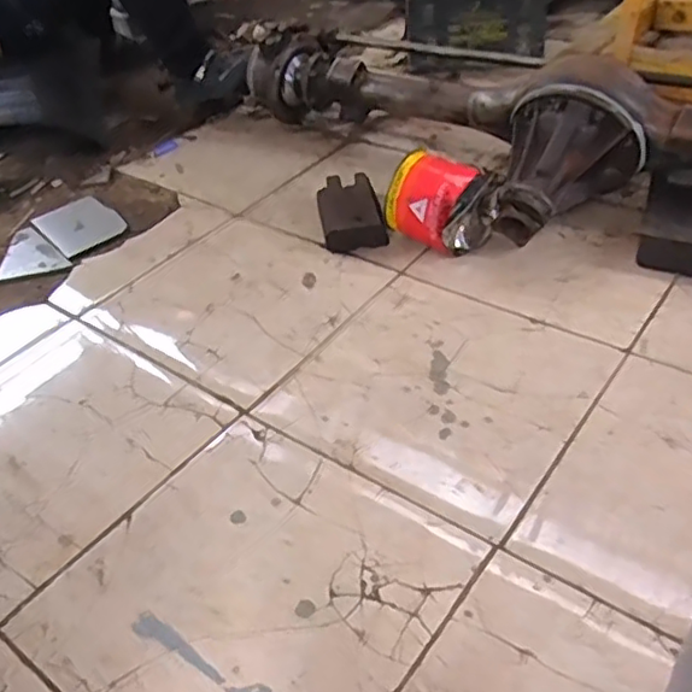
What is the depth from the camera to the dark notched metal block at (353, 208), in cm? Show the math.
Edges: (332, 175), (349, 253)
Actual size parallel to the image plane ≈ 15.6 cm
Size in the image = √((349 − 332)² + (253 − 175)²) = 80 px
Focal length ≈ 710 px
Distance from the camera = focal length × actual size / size in the image = 710 × 15.6 / 80 = 138.4 cm
